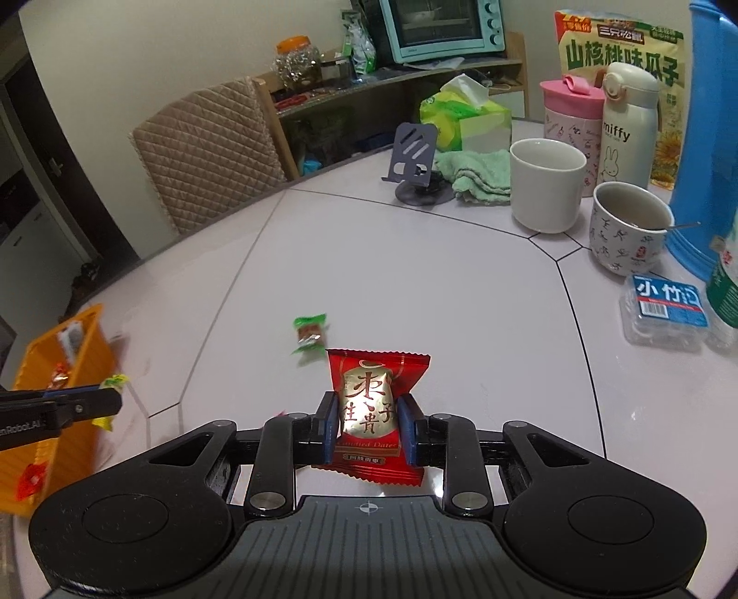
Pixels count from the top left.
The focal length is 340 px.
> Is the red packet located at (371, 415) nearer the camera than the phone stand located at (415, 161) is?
yes
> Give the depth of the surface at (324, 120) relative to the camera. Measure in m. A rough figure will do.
1.18m
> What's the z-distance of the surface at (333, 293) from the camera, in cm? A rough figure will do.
35cm
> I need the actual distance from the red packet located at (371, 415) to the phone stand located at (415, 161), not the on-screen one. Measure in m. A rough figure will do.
0.35m
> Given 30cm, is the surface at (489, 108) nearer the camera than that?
no
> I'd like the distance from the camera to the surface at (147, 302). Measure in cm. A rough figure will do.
43cm
